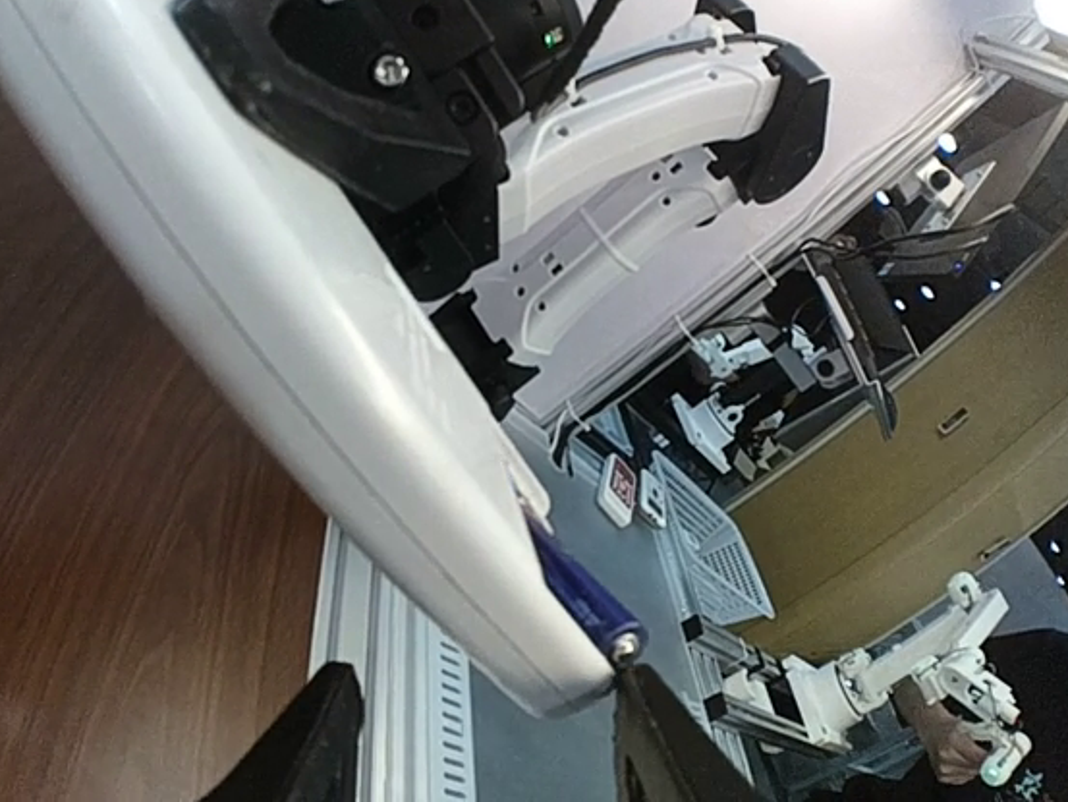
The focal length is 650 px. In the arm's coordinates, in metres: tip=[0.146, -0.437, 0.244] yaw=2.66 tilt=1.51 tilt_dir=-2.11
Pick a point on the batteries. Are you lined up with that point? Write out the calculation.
Batteries: pixel (582, 594)
Going straight down, the gripper lands at: (486, 695)
Gap right in the picture ≈ 0.002 m
Gap up in the picture ≈ 0.010 m
Picture right, in the arm's axes = (cos(yaw), sin(yaw)) = (cos(2.66), sin(2.66)) = (-0.886, 0.463)
Picture up, in the arm's axes = (-sin(yaw), cos(yaw)) = (-0.463, -0.886)
Move = gap right * picture right + gap up * picture up = 0.002 * (-0.886, 0.463) + 0.010 * (-0.463, -0.886) = (-0.006, -0.008) m
New position = tip + move = (0.146, -0.437) + (-0.006, -0.008) = (0.140, -0.445) m
Distance to move = sqrt((-0.006)^2 + (-0.008)^2) = 0.010 m
Lined up (within 0.02 m)? 0.010 < 0.02, so yes
